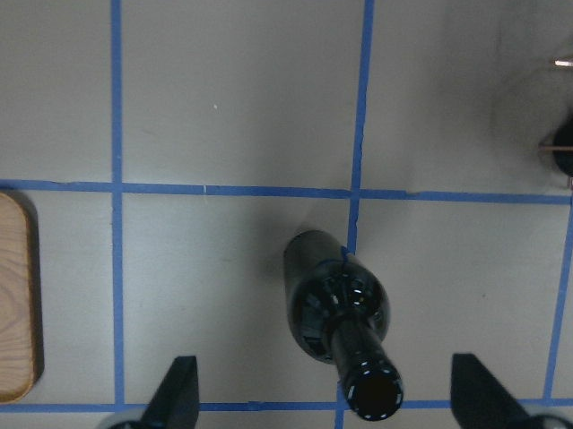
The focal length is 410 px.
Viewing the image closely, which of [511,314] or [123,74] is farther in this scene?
[511,314]

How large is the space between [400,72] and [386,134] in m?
0.063

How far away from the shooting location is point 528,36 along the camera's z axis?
42.0 centimetres

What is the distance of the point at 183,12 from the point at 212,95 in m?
0.081

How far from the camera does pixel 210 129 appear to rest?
0.415m

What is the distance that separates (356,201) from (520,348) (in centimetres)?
25.9

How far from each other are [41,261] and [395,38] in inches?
16.64

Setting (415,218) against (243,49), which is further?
(415,218)

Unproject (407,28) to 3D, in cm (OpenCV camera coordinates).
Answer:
(12.1, -18.6, 41.2)

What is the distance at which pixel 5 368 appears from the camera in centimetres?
43.7

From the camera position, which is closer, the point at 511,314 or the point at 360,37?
the point at 360,37

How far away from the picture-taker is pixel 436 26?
41.3cm

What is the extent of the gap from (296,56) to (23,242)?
330mm

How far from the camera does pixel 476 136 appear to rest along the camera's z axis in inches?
17.01

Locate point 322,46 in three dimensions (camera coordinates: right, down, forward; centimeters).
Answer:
(3.6, -16.7, 41.0)

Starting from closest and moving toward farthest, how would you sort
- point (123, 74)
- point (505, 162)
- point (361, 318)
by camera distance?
point (361, 318) < point (123, 74) < point (505, 162)

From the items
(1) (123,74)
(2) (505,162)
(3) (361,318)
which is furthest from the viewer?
(2) (505,162)

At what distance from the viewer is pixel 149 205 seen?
423 millimetres

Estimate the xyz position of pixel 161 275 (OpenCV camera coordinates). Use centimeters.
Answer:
(-13.0, 6.4, 43.4)

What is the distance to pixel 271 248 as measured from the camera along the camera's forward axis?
43.7cm

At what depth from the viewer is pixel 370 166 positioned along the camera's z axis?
430 mm

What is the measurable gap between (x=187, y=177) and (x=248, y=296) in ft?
0.461

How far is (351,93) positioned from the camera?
1.372ft
